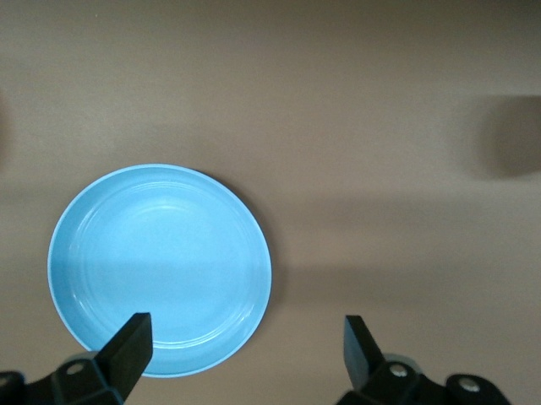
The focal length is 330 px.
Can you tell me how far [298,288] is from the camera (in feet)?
1.055

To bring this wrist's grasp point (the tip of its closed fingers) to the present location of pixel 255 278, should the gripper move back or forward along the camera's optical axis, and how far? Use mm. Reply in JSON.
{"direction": "forward", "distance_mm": 142}

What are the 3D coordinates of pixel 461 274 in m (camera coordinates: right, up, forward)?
(0.189, -0.071, 0.324)

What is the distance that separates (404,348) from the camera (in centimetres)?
33.2

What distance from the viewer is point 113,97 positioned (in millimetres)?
296

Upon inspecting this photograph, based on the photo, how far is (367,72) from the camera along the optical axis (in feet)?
0.984

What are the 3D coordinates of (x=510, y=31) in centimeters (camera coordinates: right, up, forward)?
(22.0, 15.9, 30.0)

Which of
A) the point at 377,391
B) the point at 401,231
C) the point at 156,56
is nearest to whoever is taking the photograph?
the point at 377,391

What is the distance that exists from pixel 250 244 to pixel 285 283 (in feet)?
0.181

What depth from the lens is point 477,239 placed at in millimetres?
321

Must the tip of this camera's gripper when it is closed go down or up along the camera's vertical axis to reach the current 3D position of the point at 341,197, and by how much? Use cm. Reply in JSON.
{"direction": "up", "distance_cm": 6.6}

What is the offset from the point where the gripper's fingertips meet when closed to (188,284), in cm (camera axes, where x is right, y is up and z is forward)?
(-6.9, -1.8, 14.8)

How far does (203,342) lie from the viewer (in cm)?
31.5

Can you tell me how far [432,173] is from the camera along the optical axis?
31.2 centimetres

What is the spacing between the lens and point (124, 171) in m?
0.283

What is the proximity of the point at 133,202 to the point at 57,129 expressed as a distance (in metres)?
0.097

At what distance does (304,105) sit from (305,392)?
0.287m

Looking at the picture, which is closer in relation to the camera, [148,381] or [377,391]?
[377,391]

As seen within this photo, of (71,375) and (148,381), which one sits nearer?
(71,375)

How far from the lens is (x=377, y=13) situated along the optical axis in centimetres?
29.4

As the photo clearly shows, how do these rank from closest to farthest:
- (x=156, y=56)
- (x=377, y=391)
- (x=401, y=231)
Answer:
(x=377, y=391) < (x=156, y=56) < (x=401, y=231)

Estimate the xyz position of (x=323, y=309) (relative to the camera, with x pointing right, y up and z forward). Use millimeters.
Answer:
(50, -105, 324)

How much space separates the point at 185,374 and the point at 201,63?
0.288 meters

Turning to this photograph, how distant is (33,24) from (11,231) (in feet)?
0.622

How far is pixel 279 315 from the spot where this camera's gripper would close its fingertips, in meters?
0.169

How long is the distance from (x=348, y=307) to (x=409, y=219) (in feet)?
0.345

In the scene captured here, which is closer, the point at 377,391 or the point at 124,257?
the point at 377,391
